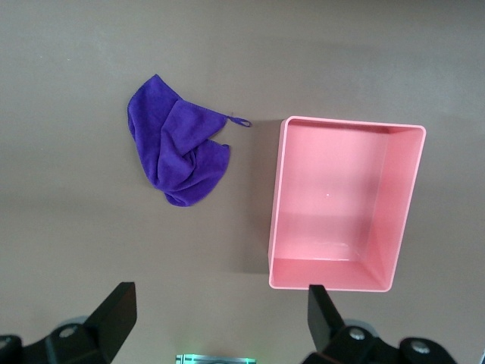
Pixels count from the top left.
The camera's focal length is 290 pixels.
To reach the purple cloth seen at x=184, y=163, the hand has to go left.
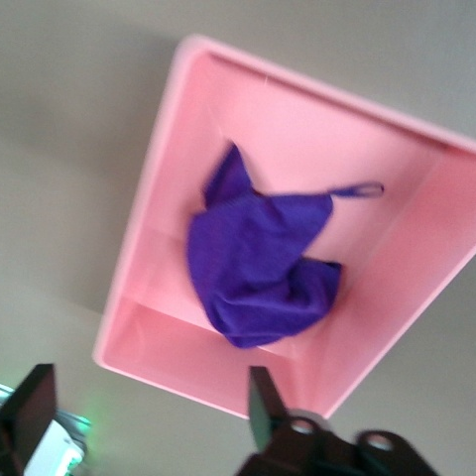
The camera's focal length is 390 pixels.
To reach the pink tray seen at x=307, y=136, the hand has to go right.
